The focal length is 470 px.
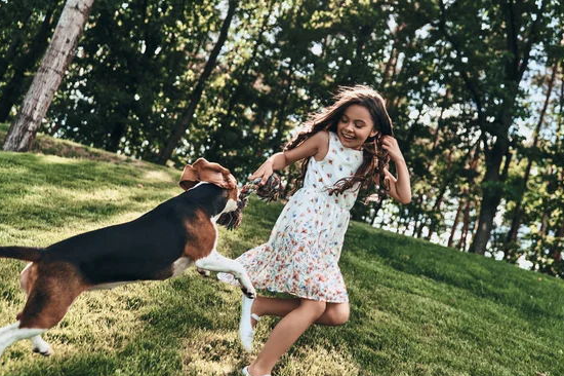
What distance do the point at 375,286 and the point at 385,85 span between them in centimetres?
1815

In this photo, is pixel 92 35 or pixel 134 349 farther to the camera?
pixel 92 35

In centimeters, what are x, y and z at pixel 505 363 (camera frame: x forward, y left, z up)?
(496, -239, -187)

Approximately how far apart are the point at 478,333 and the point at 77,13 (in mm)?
9436

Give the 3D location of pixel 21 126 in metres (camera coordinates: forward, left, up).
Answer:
(10.21, 5.68, 1.33)

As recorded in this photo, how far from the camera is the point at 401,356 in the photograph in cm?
442

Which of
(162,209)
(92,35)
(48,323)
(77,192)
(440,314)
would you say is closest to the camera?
(48,323)

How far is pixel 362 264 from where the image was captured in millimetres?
8185

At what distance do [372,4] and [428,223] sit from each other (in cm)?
1521

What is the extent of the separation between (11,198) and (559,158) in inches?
772

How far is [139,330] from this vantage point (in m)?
3.67

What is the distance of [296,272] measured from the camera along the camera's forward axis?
131 inches

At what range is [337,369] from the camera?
12.5ft

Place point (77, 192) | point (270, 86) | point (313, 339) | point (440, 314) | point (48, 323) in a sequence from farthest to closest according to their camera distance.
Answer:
point (270, 86)
point (77, 192)
point (440, 314)
point (313, 339)
point (48, 323)

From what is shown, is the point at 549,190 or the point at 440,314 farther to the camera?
the point at 549,190

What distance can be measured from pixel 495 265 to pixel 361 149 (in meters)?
9.34

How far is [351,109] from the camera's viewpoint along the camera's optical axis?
138 inches

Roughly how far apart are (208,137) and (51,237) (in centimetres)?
2170

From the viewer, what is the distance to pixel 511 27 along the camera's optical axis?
17.7m

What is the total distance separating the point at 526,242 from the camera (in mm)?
28313

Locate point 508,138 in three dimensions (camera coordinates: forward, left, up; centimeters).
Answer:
(1772, -864, 190)

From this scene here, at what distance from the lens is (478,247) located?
17.5 m

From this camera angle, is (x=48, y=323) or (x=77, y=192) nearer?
(x=48, y=323)
